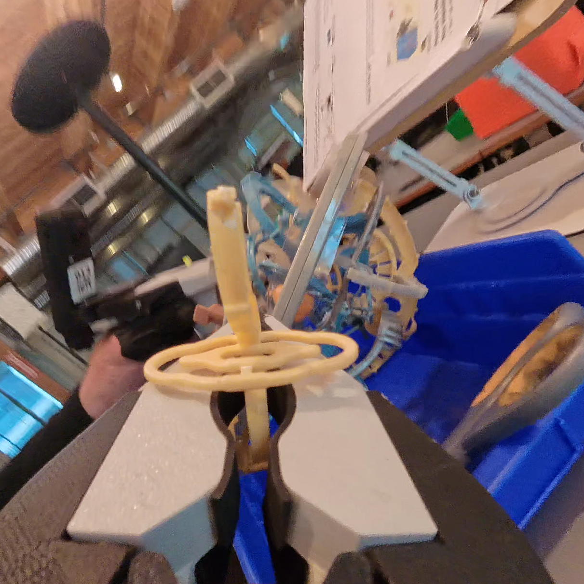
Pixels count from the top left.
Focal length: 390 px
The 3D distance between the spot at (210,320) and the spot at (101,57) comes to 143.5 centimeters.
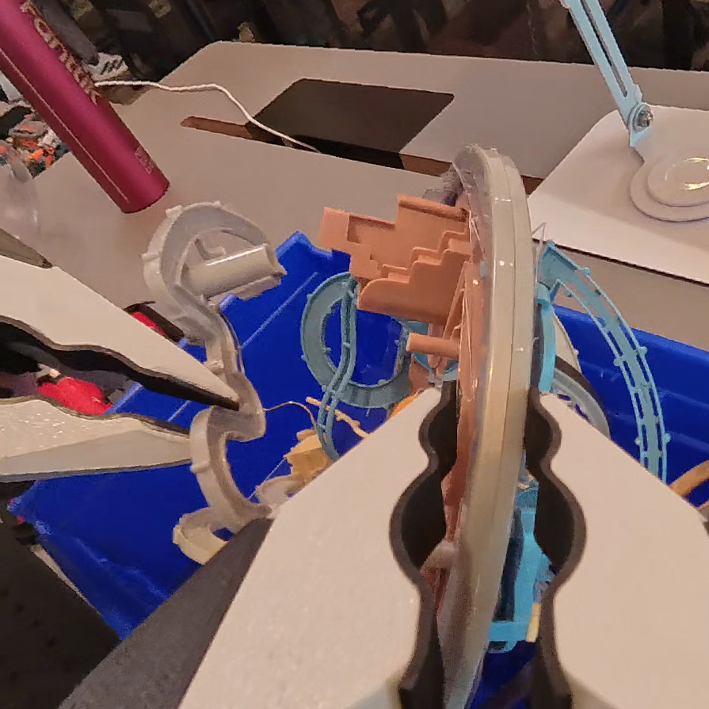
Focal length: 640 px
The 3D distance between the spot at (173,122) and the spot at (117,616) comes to 77.0 centimeters.
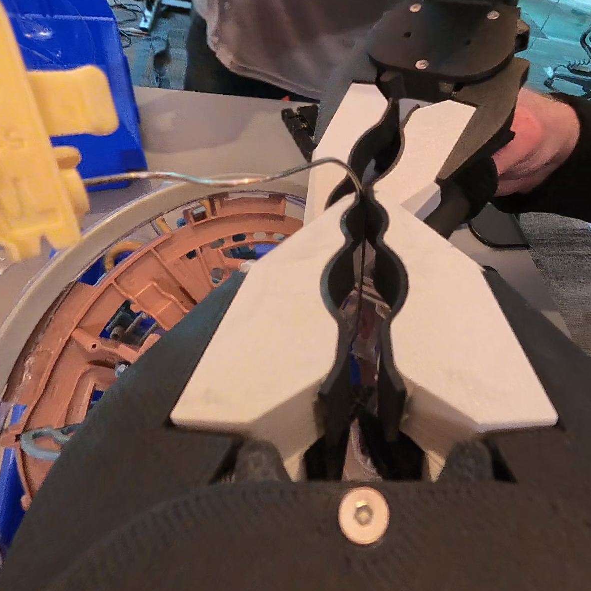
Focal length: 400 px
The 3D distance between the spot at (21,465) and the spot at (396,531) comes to 14.6 centimeters.
